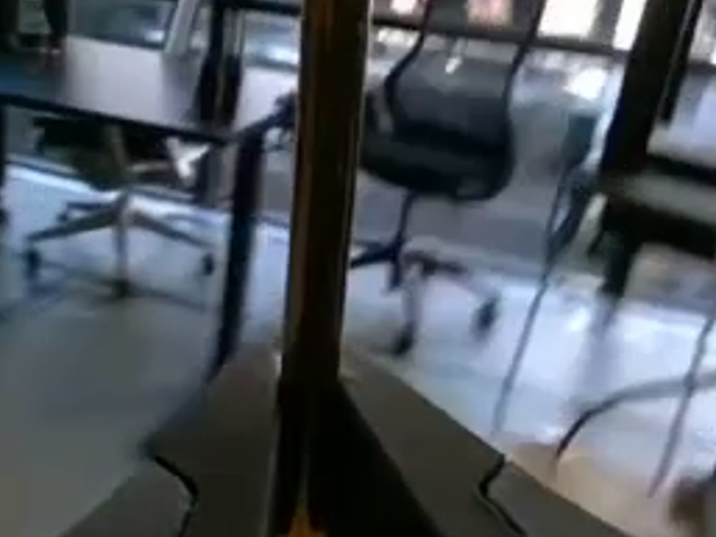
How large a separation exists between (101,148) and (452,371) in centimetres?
124.2

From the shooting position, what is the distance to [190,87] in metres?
2.191

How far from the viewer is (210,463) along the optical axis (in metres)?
0.074

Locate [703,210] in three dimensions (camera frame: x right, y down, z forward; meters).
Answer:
(0.349, -0.062, 0.997)

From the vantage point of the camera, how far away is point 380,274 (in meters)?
3.195

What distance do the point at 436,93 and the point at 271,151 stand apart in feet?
3.430

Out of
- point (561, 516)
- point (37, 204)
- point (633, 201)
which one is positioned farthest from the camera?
point (37, 204)

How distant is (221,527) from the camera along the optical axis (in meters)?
0.063

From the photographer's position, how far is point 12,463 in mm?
1953

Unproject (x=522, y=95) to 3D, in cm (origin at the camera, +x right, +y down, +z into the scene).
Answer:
(56.1, -60.9, 328.2)

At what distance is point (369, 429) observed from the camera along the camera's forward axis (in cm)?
8.3

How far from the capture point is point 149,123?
1.869 metres

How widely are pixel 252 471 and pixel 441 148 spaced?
9.680 feet

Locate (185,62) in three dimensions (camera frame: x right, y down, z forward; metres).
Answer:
(-0.482, -0.573, 2.452)

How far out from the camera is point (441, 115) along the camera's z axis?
306.4cm

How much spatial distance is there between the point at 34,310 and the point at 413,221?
1.374 meters

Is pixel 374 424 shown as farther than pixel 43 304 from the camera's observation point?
No

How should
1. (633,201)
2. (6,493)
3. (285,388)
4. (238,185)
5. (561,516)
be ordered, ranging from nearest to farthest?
(561,516) → (285,388) → (633,201) → (6,493) → (238,185)

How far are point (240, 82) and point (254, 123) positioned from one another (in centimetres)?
29.3

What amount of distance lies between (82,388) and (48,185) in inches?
59.14

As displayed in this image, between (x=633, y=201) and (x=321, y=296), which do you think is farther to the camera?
(x=633, y=201)

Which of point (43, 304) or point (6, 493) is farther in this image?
point (43, 304)

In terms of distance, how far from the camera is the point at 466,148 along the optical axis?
2.973 m
